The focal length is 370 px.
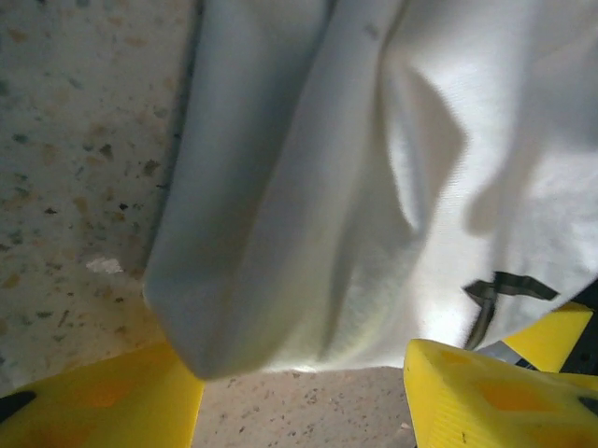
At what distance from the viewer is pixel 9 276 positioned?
61 millimetres

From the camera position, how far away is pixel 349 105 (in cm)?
8.2

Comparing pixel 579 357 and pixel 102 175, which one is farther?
pixel 579 357

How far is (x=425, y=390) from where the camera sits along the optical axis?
79mm

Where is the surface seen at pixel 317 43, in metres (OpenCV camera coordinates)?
(0.004, -0.040, 0.081)

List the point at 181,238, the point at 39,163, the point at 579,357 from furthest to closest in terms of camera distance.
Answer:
the point at 579,357
the point at 181,238
the point at 39,163

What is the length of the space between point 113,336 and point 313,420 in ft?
0.369

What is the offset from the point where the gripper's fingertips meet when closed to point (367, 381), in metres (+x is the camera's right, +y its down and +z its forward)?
(0.033, 0.044, 0.087)

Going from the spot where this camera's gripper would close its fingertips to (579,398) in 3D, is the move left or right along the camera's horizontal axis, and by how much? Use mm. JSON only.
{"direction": "right", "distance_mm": 47}

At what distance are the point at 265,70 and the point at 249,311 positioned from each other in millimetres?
52

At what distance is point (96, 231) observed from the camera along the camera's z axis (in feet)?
0.220

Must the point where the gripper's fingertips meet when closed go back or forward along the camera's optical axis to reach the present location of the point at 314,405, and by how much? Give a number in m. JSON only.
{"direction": "forward", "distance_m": 0.061}

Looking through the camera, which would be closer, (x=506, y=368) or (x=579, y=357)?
(x=506, y=368)

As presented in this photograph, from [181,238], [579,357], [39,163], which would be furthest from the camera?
[579,357]

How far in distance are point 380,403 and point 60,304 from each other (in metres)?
0.189

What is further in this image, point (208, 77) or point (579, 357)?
point (579, 357)

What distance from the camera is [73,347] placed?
0.074 metres

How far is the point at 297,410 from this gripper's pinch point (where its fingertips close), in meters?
0.067

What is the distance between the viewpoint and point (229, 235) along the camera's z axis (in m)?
0.084

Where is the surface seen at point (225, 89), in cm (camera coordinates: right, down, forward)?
(-1.4, -2.7, 7.1)

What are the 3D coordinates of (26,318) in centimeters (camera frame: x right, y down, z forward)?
(-5.0, 1.7, 6.5)

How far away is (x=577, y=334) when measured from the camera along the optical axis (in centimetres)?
24.2

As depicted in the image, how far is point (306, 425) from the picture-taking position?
15.7 cm

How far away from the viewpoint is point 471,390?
6.6 centimetres

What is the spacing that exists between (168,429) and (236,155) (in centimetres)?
5.8
